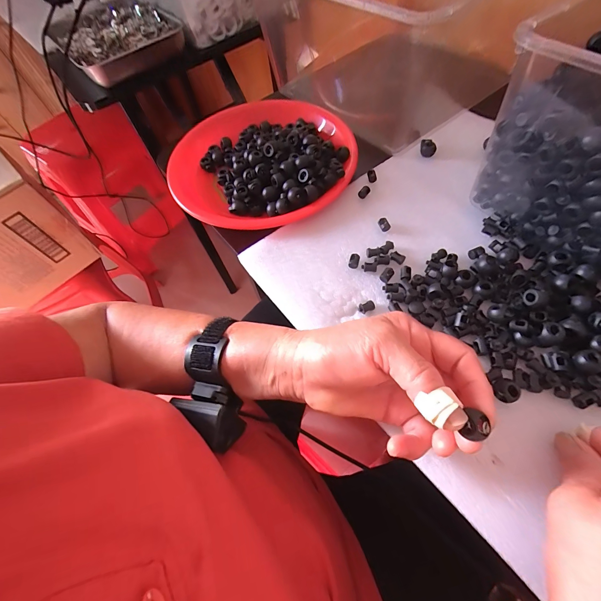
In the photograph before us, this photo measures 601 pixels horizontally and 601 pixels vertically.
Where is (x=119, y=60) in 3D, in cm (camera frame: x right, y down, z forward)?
(-29.9, -39.7, 50.2)

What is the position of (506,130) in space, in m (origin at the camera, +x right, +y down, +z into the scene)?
(0.173, -0.143, 0.255)

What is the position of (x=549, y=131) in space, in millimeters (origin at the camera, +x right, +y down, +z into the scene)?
(188, -127, 229)

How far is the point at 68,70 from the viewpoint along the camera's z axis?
585 mm

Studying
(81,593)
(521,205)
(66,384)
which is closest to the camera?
(81,593)

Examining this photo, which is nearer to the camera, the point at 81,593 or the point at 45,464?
the point at 81,593

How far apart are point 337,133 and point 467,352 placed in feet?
1.00

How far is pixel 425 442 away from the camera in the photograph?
201mm

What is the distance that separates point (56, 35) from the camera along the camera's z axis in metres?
0.54

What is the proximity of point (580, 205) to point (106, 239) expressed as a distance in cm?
118.5

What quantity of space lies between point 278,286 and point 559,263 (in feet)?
0.83

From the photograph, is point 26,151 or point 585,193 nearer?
point 585,193

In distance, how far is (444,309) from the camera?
0.27 metres

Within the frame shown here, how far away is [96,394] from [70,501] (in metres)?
0.07

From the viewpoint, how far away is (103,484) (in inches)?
6.20

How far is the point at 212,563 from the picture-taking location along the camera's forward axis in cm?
15.7

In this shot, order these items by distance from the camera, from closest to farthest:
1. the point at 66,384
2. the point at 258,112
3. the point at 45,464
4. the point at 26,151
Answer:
the point at 45,464 < the point at 66,384 < the point at 258,112 < the point at 26,151

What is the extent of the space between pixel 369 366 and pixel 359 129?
1.110 feet

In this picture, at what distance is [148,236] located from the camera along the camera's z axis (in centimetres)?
106.4

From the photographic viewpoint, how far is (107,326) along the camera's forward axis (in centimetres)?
28.8

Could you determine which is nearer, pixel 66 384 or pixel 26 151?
pixel 66 384

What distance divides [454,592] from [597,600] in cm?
23.7

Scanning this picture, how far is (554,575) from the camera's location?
0.15m
